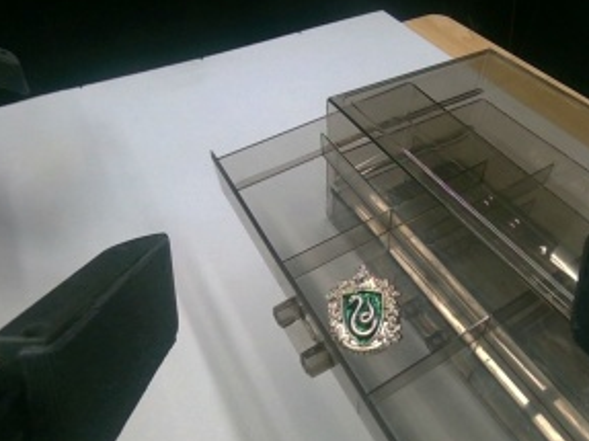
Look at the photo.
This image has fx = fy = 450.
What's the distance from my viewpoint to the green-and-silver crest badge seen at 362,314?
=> roughly 7.7in
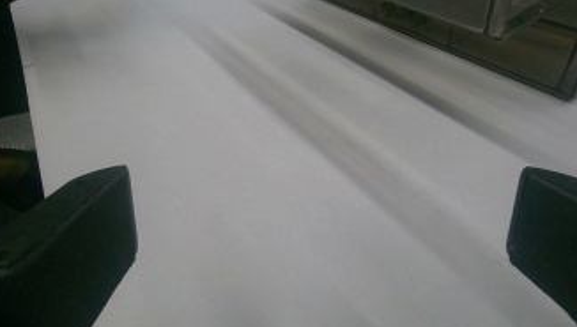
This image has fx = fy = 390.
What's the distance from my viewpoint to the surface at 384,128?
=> roughly 8.4in
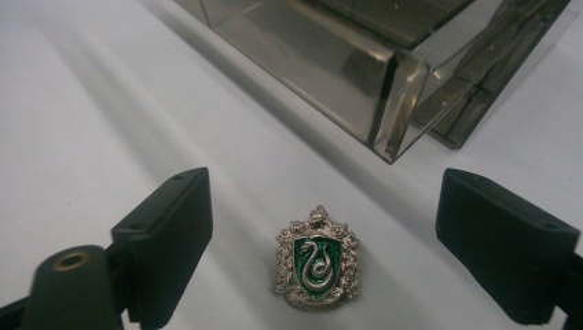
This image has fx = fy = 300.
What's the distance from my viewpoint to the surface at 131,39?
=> roughly 8.6in
